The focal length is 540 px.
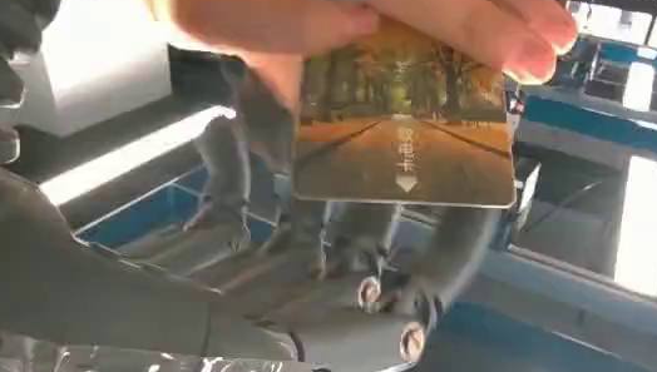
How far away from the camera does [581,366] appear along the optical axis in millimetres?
2004

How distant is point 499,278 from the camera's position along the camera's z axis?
7.786 ft

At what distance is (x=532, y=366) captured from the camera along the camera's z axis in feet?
6.973

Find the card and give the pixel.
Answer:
(405, 132)

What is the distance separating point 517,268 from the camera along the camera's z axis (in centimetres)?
230.6

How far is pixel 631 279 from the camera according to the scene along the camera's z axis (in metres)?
2.148

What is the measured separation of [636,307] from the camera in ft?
6.764
